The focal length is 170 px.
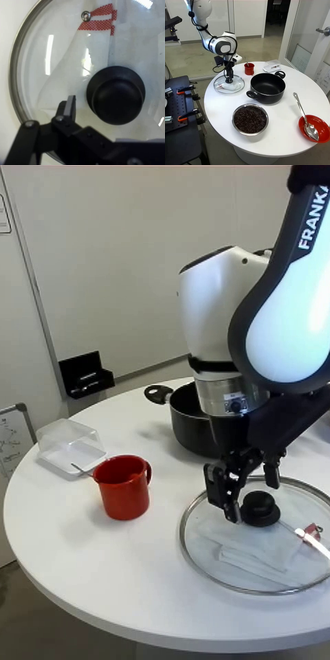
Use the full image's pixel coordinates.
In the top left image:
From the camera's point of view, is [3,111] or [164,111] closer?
[164,111]

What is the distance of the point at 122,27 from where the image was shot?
0.611 feet

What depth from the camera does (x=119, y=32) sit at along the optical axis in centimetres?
18.8

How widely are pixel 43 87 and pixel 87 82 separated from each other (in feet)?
0.20

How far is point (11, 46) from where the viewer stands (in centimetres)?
21.9

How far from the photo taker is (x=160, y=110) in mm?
209

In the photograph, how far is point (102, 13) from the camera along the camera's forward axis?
186 millimetres

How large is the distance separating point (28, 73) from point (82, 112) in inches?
3.43

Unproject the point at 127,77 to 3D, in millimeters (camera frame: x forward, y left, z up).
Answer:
(182, -49, 6)

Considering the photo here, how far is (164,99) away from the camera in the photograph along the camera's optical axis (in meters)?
0.20

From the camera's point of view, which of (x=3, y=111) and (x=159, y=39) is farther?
(x=3, y=111)

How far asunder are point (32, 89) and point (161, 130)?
0.18 metres

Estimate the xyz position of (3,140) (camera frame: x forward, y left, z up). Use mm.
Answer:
(257, 118, -87)

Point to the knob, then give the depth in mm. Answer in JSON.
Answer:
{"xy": [117, 98], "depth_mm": 175}

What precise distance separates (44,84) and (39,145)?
0.12m

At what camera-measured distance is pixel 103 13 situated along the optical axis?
0.611 ft

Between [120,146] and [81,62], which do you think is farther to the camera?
[81,62]

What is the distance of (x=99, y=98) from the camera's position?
18.0 centimetres
